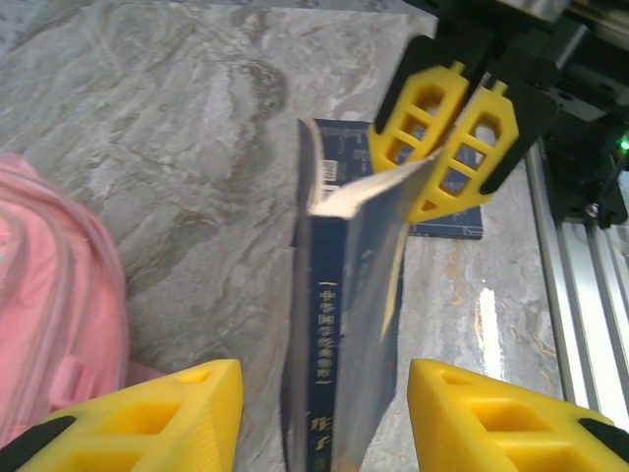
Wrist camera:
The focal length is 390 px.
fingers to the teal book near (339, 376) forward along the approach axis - 0.7 centimetres
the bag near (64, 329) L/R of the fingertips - left
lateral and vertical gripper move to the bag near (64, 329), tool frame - 18.7 centimetres left and 10.7 centimetres down
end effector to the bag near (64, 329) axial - 14.8 centimetres
